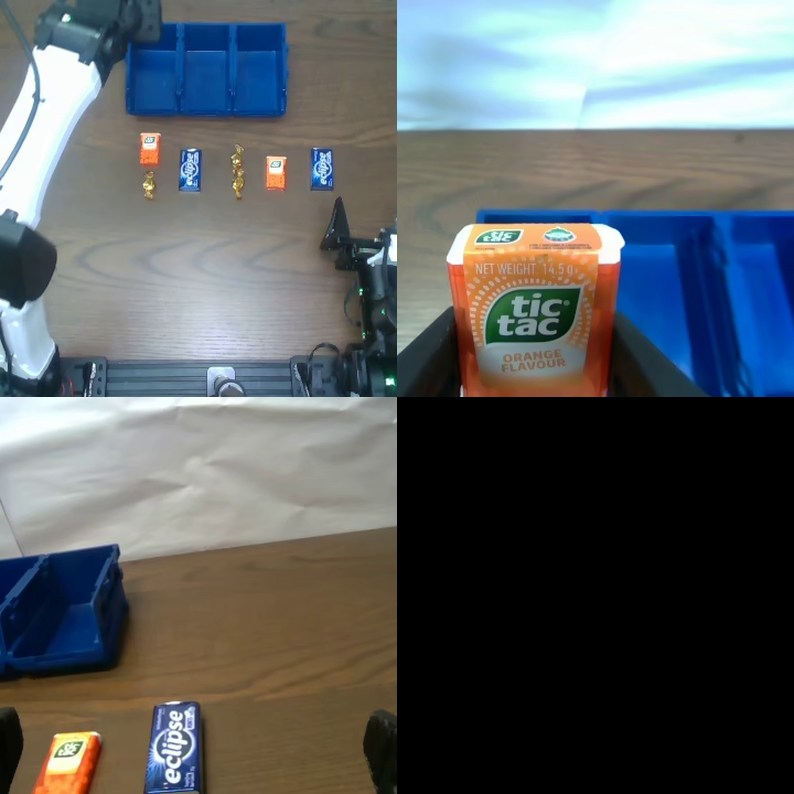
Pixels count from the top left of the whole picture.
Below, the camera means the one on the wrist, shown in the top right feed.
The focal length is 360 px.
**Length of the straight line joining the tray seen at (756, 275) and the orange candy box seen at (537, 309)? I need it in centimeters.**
Estimated: 35.2cm.

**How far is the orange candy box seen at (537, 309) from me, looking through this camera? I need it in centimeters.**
About 7.8cm.

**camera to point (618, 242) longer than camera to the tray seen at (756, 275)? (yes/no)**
no

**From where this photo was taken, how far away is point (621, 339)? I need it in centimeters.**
The depth is 7.9cm.

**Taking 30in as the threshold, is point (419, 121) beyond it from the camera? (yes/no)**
no

